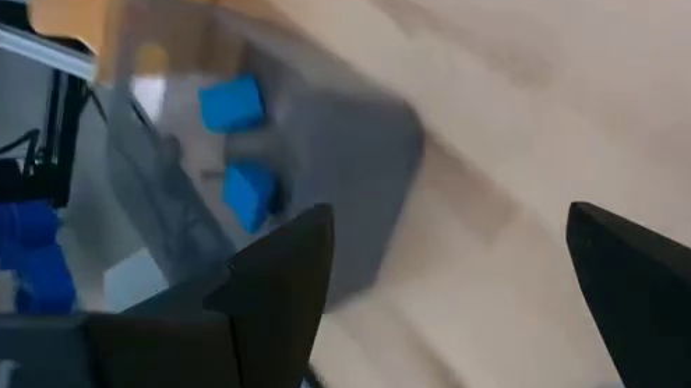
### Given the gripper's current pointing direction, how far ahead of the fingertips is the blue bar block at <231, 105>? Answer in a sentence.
Projected onto the approach axis, the distance from the fingertips to the blue bar block at <231, 105> comes to 19.4 cm.

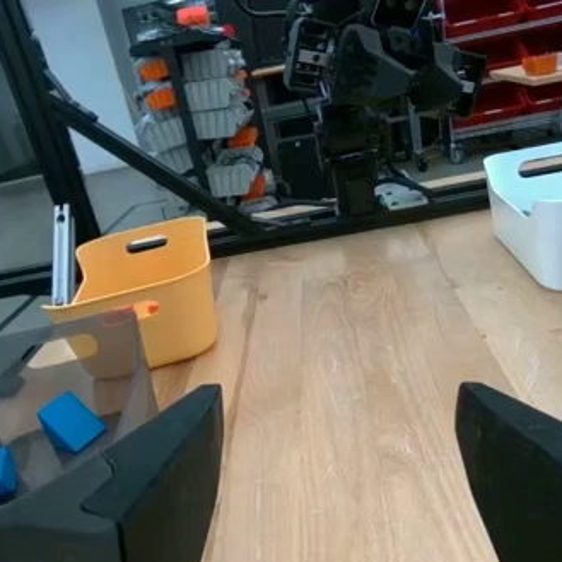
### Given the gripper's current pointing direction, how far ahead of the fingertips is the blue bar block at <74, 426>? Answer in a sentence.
Projected onto the approach axis, the distance from the fingertips to the blue bar block at <74, 426> comes to 23.0 cm.

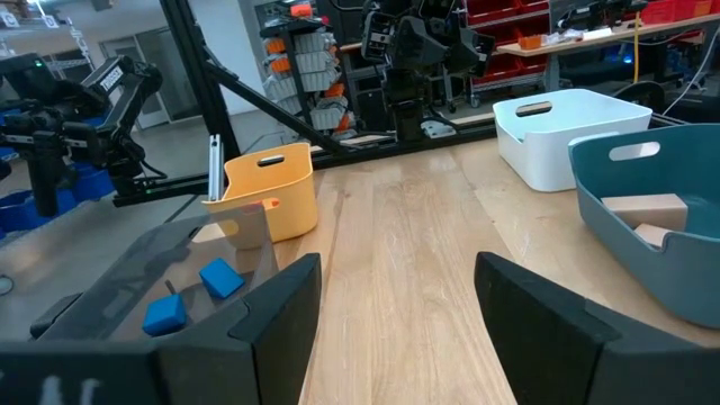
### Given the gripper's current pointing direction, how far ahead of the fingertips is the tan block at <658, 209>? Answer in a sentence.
Projected onto the approach axis, the distance from the fingertips to the tan block at <658, 209> comes to 19.3 cm.

